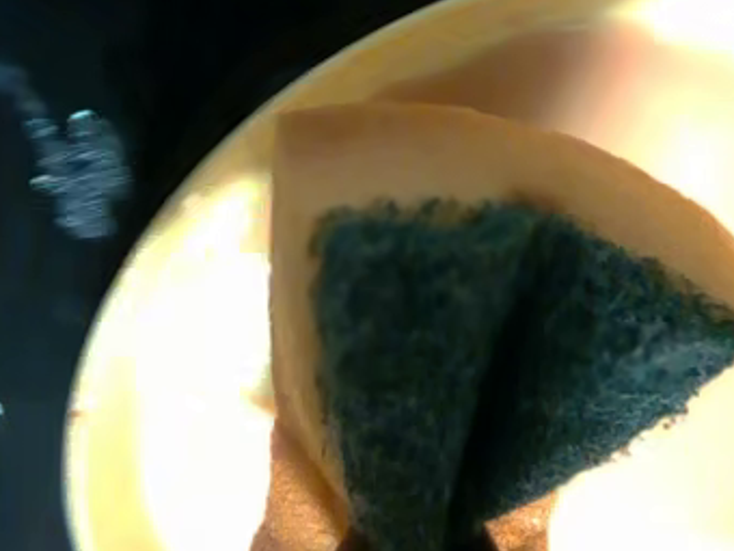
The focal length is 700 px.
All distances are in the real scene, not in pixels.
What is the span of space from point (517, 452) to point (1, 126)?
8.6 cm

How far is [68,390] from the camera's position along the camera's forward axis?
12.7 centimetres

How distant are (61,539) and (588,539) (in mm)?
118

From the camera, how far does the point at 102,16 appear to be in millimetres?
102

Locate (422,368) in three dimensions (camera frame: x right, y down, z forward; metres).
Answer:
(0.005, 0.009, 0.068)

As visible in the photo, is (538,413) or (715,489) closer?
(538,413)

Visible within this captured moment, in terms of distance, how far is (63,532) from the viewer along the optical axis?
5.53 inches

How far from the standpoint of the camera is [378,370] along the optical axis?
0.068m

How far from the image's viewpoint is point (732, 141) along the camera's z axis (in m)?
0.120

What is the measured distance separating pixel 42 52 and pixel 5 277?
0.036m

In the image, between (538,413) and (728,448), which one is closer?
(538,413)

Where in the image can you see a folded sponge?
(499,364)

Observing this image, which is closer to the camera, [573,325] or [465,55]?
[573,325]

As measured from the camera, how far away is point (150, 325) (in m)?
0.123

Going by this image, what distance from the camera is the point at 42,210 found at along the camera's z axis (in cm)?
11.1

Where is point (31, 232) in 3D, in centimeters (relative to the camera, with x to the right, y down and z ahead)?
(-5.2, -0.7, 11.3)

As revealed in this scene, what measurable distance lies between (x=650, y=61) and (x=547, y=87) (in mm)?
17

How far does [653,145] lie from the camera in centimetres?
11.9
